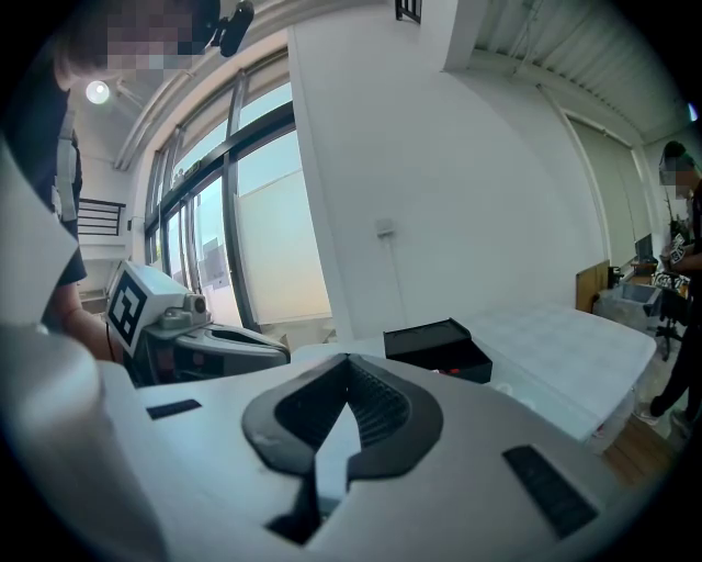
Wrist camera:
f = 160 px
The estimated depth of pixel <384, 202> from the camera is 33.1 inches.
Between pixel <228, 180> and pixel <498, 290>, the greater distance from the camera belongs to pixel <228, 180>.
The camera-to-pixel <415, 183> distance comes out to 31.6 inches.
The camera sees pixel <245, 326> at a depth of 55.7 inches.
